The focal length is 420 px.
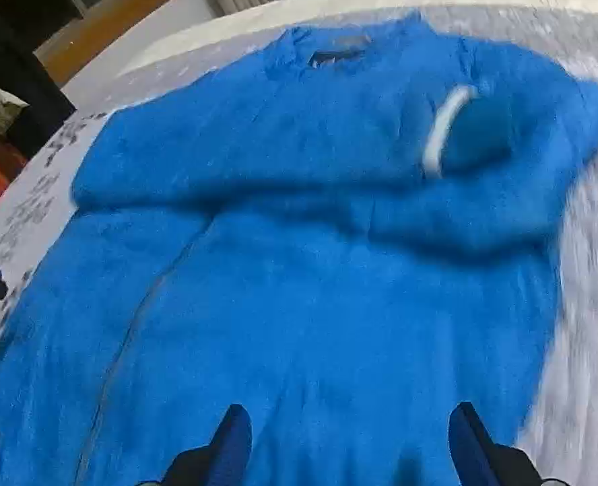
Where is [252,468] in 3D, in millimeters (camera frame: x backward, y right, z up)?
(-163, -23, -99)

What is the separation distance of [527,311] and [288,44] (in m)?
0.40

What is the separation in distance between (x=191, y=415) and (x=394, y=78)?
25.6 cm

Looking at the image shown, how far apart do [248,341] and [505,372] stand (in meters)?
0.12

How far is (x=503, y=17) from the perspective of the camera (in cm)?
37.0

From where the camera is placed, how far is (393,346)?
17.1cm

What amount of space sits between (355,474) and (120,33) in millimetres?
2043

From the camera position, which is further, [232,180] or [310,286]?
[232,180]

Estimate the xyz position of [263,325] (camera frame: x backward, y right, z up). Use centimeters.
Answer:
(-20.3, -1.8, -4.1)

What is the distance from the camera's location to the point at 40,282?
359 millimetres

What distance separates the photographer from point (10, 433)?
0.26 metres

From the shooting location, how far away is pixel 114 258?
1.033 ft

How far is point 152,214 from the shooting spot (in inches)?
12.76

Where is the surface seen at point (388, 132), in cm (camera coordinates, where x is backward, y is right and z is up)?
(-23.8, 5.2, 6.7)

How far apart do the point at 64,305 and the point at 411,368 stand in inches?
11.30

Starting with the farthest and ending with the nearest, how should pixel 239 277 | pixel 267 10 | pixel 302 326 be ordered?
pixel 267 10 > pixel 239 277 > pixel 302 326

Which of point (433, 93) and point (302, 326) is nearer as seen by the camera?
point (302, 326)

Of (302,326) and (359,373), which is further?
(302,326)

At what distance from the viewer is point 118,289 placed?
11.28 inches

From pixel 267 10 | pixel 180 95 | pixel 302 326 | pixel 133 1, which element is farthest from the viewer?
pixel 133 1

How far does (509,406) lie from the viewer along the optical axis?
0.448 feet

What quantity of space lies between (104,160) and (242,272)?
27.4 cm

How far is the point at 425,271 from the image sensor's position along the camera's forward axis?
19.1cm
